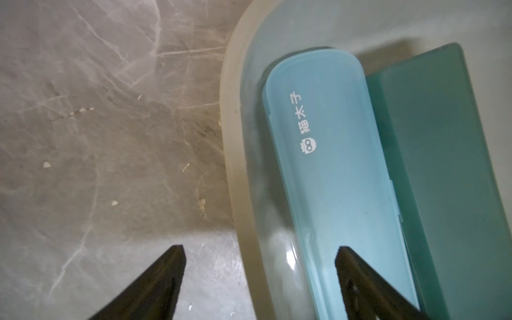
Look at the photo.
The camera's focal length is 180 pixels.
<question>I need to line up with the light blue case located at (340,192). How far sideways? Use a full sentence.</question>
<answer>The left/right displacement of the light blue case relative to the tool tip is 56 mm to the right.</answer>
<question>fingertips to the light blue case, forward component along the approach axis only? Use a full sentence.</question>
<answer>The light blue case lies ahead of the gripper tips, along the gripper axis, by 34 mm.</answer>
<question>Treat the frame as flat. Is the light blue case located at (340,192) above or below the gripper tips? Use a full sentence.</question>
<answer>The light blue case located at (340,192) appears above the gripper tips in the frame.</answer>
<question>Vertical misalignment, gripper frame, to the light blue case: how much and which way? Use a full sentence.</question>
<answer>In the gripper's frame, the light blue case sits relative to its pointing line, up or down, at 13 mm up.</answer>
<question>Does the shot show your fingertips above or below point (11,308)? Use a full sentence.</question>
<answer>In the shot, the fingertips are above point (11,308).</answer>
